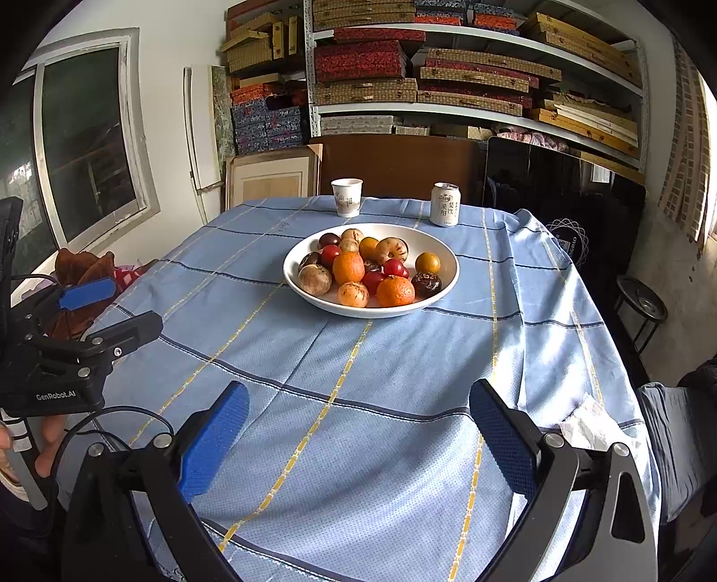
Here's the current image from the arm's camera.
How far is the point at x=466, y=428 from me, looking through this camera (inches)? About 8.3 inches.
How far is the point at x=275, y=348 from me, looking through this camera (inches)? About 12.2 inches.
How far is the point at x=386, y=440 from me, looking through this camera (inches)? About 8.6 inches.
